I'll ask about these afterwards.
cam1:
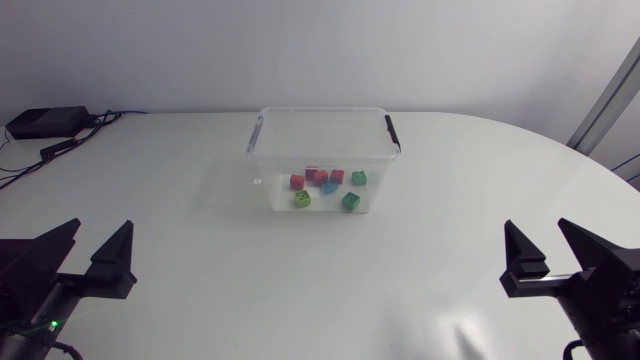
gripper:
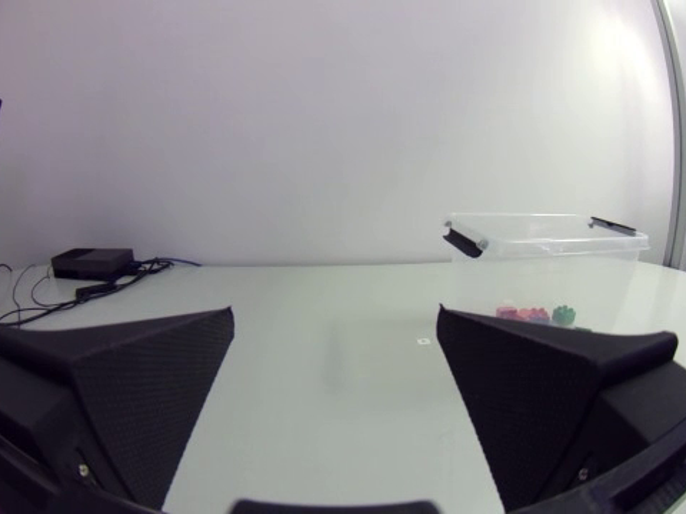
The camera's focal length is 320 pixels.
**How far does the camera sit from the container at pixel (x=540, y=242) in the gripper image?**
287 mm or so.

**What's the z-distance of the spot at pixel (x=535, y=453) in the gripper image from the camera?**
Depth: 52 mm.

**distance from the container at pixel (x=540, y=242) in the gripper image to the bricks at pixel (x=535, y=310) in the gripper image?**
approx 87 mm

